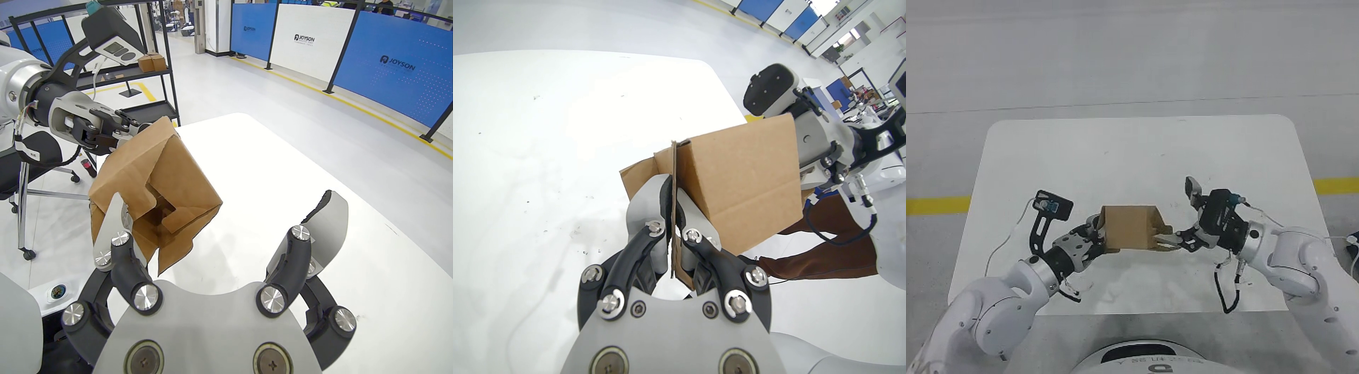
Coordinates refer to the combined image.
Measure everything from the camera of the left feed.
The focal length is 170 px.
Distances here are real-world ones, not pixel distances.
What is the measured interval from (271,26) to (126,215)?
12.977 ft

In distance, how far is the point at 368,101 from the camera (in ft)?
6.688

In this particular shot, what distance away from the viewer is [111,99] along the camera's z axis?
2.474 metres

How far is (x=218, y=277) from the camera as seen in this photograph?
0.310 metres

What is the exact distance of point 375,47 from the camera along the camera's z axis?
1719 mm

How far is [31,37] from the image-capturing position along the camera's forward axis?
1560 mm

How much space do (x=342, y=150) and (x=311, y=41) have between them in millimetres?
2031

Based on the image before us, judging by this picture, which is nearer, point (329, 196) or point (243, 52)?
point (329, 196)

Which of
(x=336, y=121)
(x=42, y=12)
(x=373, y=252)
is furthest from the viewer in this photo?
(x=336, y=121)

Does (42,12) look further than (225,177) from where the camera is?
Yes

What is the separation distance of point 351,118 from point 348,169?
1.001 metres

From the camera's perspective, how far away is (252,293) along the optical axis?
6.0 cm

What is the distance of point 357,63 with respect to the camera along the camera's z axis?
6.444 ft

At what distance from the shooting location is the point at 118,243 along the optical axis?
84 mm

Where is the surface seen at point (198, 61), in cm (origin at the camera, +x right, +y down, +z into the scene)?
(-28.6, -273.3, 363.2)

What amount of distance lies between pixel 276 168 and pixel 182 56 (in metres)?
4.656

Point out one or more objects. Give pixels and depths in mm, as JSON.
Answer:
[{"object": "table", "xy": [282, 159], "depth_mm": 508}]

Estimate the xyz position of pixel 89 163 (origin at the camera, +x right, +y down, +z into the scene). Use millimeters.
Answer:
(-909, -160, 1276)
